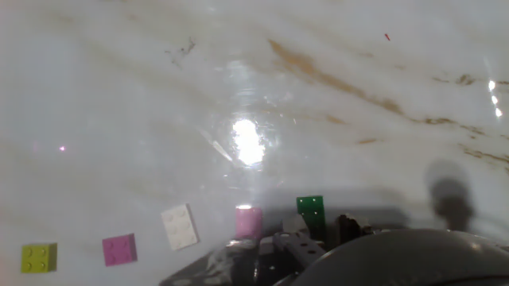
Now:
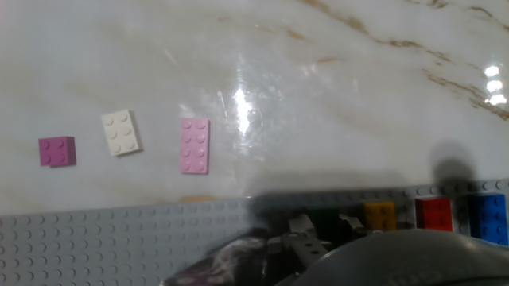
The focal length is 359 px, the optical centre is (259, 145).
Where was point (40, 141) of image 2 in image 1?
[104, 241]
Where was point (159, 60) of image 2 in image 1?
[209, 154]
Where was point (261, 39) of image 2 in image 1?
[302, 126]
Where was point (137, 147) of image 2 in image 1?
[195, 240]
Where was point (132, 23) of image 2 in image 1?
[182, 121]
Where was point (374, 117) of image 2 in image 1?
[416, 192]
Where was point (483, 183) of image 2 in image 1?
out of view
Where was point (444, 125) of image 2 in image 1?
[485, 195]
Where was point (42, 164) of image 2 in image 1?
[107, 264]
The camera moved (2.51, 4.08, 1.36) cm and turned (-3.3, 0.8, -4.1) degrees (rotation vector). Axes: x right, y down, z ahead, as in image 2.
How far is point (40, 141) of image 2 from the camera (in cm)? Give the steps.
In image 1: (104, 241)
Lens distortion: small
Without the rotation = (104, 241) rotated by (3.3, -0.8, 4.1) degrees = (94, 208)
Shift in y = 208 - 141 = 67 px
Pixels from centre = 208 - 145 = 63 px
Depth = (focal length * move down - pixels from centre * move ahead) / shift = (359 * 4.08 - 63 * 1.36) / 67 = (1464.72 - 85.68) / 67 = 1379.04 / 67 = 20.6 cm
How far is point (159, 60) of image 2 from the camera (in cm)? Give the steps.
In image 1: (209, 154)
Lens distortion: small
Without the rotation = (209, 154) rotated by (3.3, -0.8, 4.1) degrees = (204, 130)
Shift in y = 130 - 60 = 70 px
Pixels from centre = 130 - 145 = -15 px
Depth = (focal length * move down - pixels from centre * move ahead) / shift = (359 * 4.08 - (-15) * 1.36) / 70 = (1464.72 - (-20.4)) / 70 = 1485.12 / 70 = 21.2 cm
